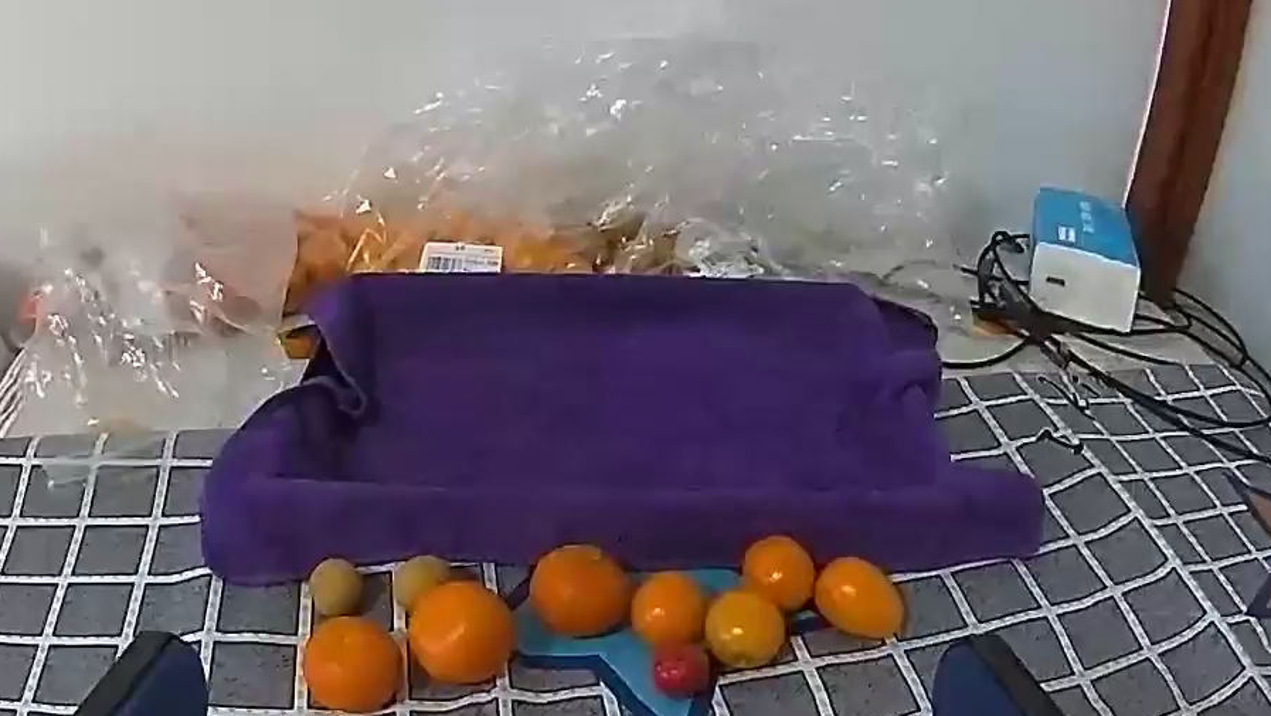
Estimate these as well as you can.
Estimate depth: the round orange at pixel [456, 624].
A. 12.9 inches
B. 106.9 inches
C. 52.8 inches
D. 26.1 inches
A. 12.9 inches

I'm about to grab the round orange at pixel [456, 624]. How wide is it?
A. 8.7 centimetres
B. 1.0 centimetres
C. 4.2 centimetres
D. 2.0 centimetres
C. 4.2 centimetres

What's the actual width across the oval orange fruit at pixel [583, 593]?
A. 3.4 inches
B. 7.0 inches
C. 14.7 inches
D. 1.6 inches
D. 1.6 inches

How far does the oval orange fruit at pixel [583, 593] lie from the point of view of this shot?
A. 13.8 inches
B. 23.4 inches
A. 13.8 inches

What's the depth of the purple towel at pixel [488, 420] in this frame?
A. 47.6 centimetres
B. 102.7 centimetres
A. 47.6 centimetres

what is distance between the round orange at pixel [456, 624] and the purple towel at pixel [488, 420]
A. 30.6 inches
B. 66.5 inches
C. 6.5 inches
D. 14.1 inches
C. 6.5 inches

